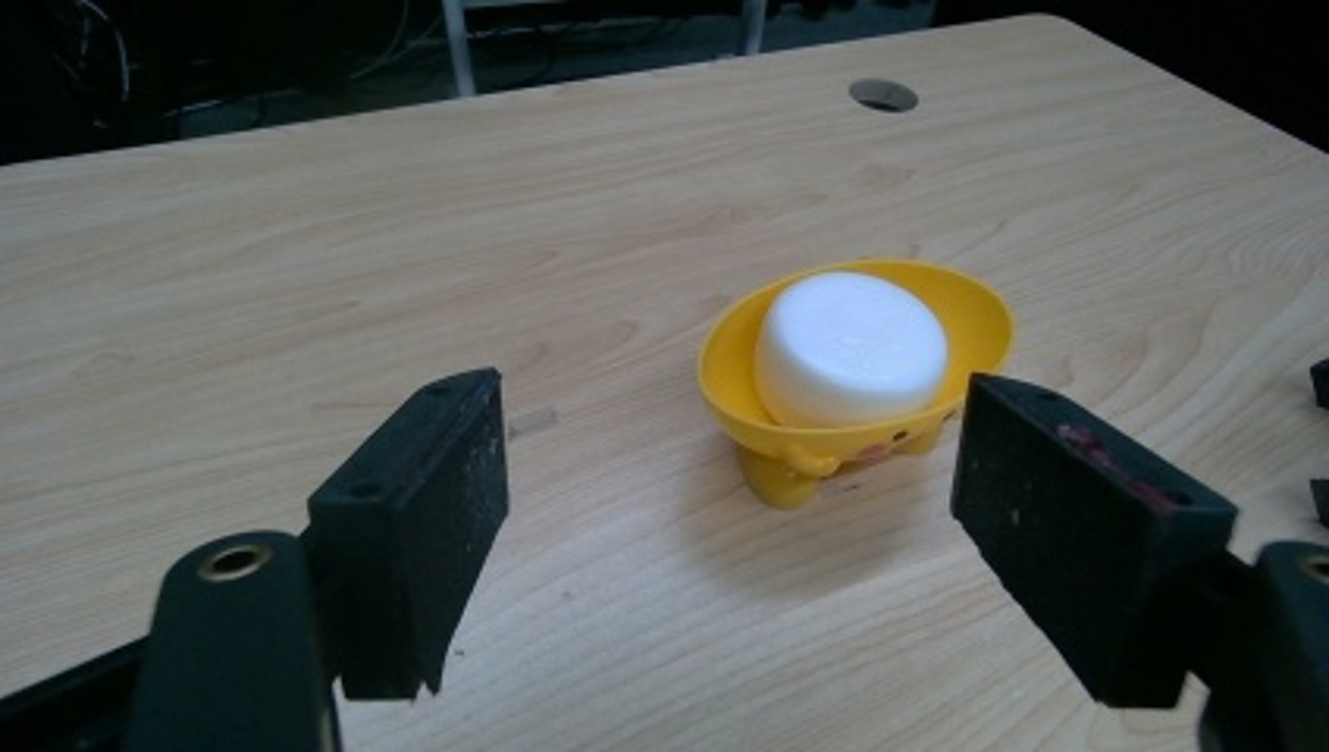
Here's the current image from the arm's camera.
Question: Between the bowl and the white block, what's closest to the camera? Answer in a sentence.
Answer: In the depth comparison of the bowl and the white block, the closer one is the white block.

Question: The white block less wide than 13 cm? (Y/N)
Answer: Y

